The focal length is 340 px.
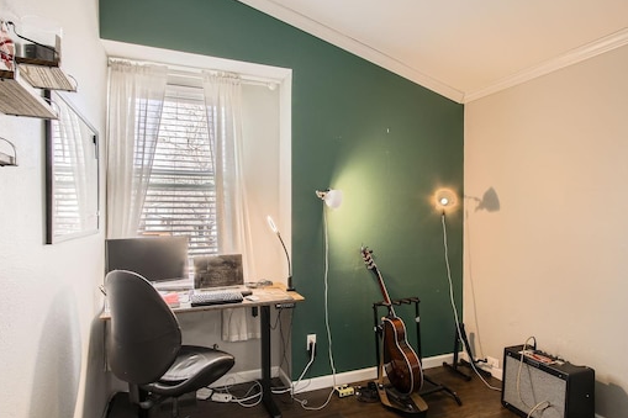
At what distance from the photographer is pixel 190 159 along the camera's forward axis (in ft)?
9.02

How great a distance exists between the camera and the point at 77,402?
161cm

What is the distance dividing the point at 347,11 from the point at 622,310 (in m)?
2.72

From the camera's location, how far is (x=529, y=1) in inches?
83.4

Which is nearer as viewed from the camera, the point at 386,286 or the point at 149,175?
the point at 149,175

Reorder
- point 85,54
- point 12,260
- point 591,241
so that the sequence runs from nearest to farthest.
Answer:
1. point 12,260
2. point 85,54
3. point 591,241

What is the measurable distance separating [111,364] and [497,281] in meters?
2.95

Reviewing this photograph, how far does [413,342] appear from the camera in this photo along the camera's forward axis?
3.16m

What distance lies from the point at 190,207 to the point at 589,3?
9.68 ft

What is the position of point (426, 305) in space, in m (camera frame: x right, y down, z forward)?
(1.04, 0.90, 3.20)

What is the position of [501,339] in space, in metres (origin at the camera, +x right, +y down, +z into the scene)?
(1.60, 1.12, 2.96)

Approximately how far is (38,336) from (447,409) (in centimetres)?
255

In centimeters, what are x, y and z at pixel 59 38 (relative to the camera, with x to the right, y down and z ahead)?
(-77, -51, 100)

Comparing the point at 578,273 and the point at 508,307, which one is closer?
the point at 578,273

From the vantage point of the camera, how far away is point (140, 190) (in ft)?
8.09

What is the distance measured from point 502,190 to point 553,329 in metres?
1.13

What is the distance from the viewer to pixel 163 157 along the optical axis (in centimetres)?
267

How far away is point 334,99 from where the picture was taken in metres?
2.85

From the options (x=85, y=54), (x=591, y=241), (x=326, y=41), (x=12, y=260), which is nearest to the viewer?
(x=12, y=260)

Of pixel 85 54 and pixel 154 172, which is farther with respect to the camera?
pixel 154 172

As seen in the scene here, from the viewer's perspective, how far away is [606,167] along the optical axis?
7.49 feet

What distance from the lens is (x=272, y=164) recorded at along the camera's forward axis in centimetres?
295

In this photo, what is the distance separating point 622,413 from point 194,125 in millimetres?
3570
